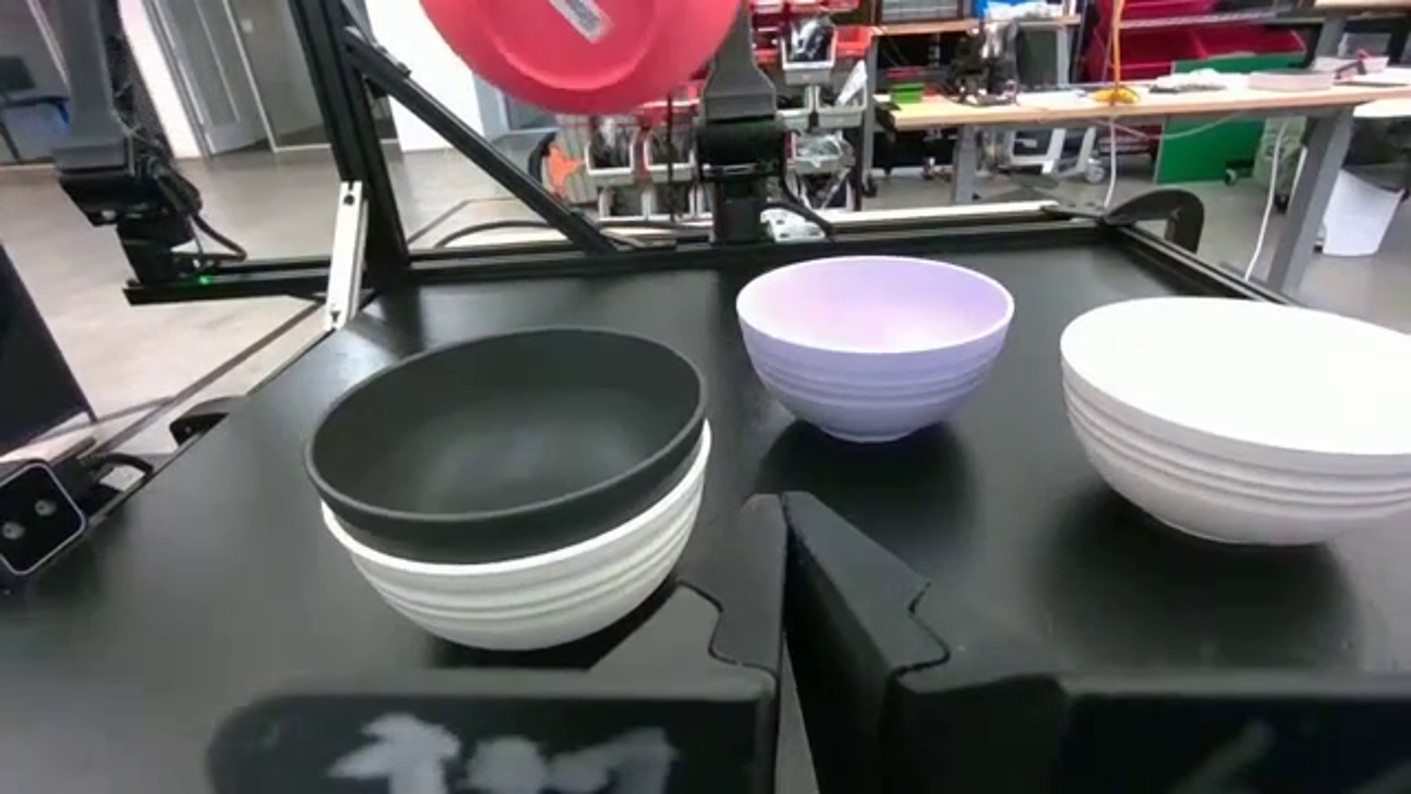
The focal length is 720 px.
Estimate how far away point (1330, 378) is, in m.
0.326
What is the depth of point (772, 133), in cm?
65.5
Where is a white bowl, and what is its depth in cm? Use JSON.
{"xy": [1237, 395], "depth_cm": 35.4}
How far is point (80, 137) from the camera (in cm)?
63.3
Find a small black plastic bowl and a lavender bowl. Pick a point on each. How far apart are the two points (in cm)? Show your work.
Small black plastic bowl: pixel (492, 453), depth ~ 32.7 cm
Lavender bowl: pixel (874, 329), depth ~ 45.1 cm
Gap in the image plane ~ 21.4 cm
Depth gap = 45.1 - 32.7 = 12.4 cm
Straight-line distance = sqrt(gap in the image plane**2 + depth gap**2) = sqrt(21.4**2 + 12.4**2) = 24.7 cm
